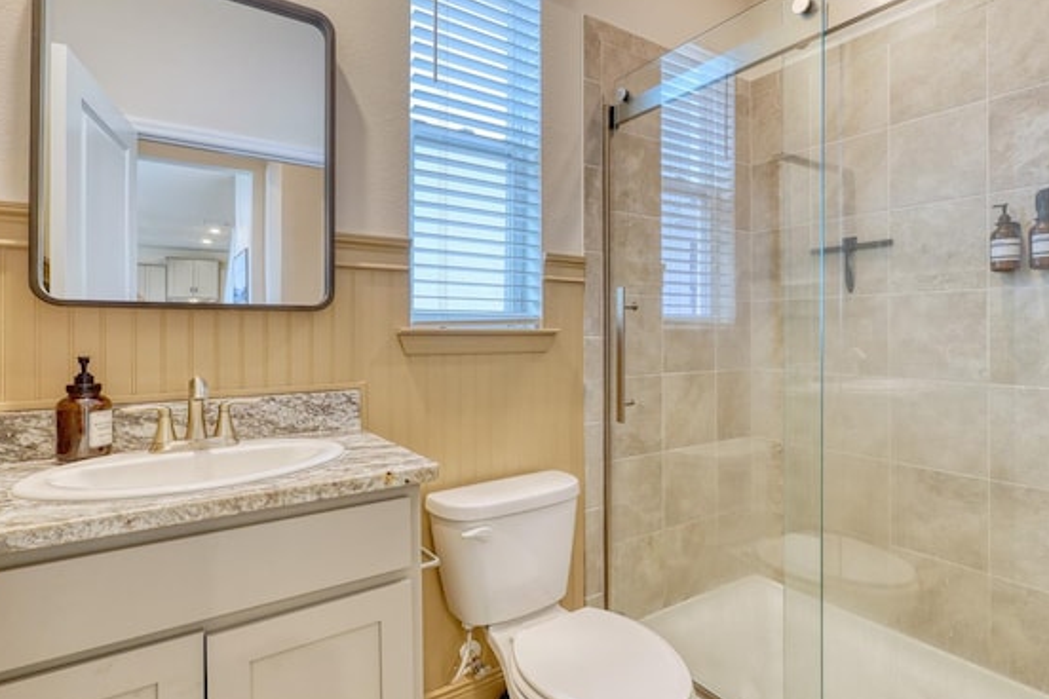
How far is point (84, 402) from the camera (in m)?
1.068
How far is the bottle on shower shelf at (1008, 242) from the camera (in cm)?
165.4
